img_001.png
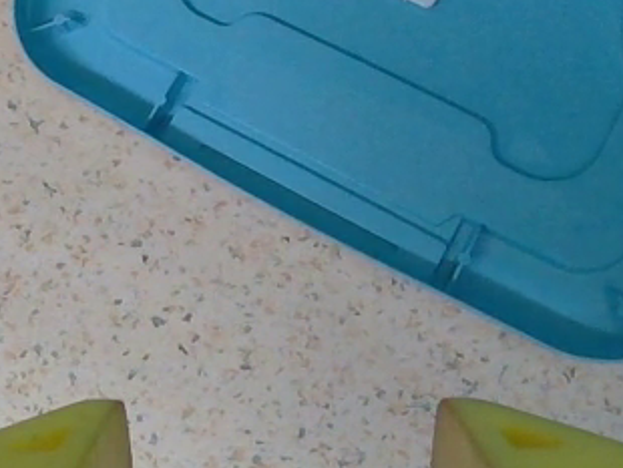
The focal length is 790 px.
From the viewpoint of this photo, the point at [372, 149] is 25.6 cm away.
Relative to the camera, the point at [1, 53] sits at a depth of 27.3 cm.
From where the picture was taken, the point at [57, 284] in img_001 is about 25.9 cm away.
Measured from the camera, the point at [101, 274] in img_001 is 25.9 cm away.
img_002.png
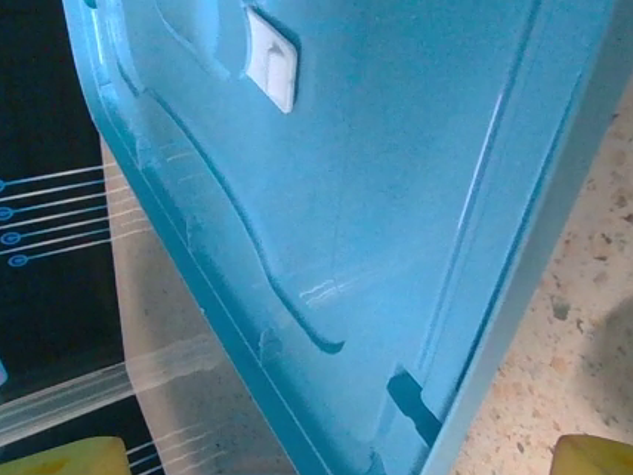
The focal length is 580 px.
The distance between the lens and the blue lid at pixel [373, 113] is 12.8 cm.
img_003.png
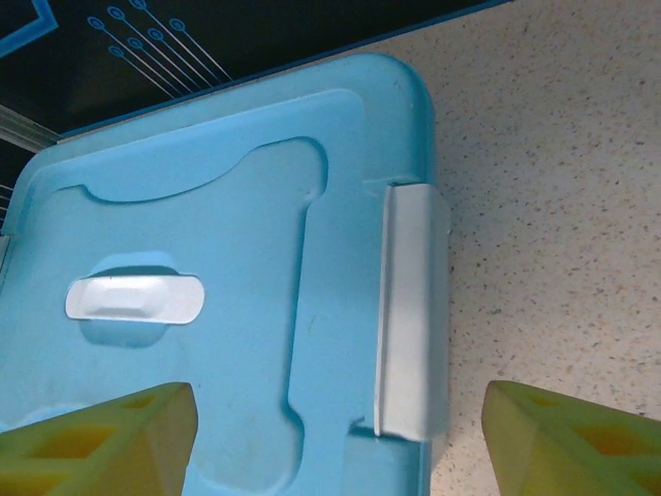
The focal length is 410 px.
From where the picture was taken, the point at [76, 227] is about 26.3 cm away.
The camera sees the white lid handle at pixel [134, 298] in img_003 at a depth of 21.7 cm.
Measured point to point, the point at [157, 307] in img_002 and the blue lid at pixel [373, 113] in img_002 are 36.3 cm apart.
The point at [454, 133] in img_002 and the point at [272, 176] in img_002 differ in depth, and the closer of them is the point at [454, 133] in img_002.
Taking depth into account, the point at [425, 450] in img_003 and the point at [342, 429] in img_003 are 3.0 cm apart.
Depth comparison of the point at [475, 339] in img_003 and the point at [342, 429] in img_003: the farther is the point at [475, 339] in img_003.
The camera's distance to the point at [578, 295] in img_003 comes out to 27.8 cm.
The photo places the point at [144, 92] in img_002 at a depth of 29.3 cm.
